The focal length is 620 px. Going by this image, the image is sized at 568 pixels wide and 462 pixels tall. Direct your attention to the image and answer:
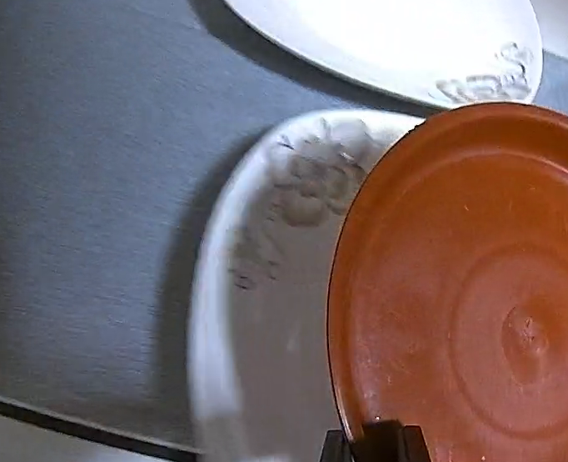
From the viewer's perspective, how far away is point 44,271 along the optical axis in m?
0.228

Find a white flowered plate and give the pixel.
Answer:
[268,237]

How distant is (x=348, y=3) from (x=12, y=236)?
0.233m

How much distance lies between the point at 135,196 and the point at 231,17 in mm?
126

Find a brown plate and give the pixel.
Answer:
(519,302)

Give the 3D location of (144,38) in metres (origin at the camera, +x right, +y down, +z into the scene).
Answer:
(-0.072, -0.097, 0.300)

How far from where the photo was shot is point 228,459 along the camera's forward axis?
0.612ft

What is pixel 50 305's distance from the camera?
222mm

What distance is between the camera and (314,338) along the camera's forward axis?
23.5 centimetres

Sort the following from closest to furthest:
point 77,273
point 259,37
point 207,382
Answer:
point 207,382 → point 77,273 → point 259,37

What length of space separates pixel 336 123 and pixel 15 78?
151 mm

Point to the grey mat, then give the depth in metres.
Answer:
(62, 154), 0.255 metres

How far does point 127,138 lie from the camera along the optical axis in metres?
0.268

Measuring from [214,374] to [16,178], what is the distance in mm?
121

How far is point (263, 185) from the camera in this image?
0.246 meters

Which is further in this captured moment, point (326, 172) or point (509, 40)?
point (509, 40)

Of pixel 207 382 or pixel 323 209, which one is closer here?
pixel 207 382

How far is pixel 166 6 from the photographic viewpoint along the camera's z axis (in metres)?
0.316

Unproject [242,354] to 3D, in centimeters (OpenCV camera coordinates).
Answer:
(-1.5, 4.2, 21.2)

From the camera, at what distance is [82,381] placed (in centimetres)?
21.2
